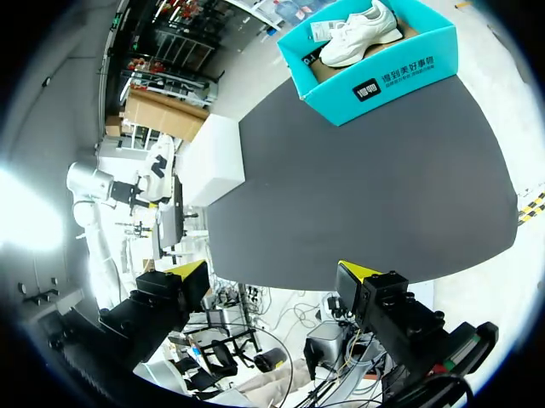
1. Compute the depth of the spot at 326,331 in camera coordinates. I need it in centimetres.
Roughly 89.9cm.
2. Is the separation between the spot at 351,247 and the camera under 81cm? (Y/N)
Y.
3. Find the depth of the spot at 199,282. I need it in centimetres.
Roughly 9.5cm.
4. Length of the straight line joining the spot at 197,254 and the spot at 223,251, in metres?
Roughly 2.552m.
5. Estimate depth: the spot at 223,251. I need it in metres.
Roughly 0.810m.
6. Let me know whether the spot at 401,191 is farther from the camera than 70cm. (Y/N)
N.
